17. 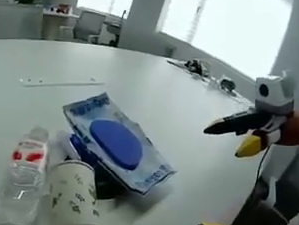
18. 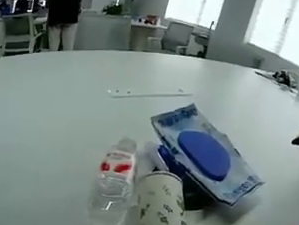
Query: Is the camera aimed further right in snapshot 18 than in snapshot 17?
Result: No
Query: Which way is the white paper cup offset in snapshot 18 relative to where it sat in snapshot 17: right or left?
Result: Right
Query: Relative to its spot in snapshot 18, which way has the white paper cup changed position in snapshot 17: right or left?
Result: Left
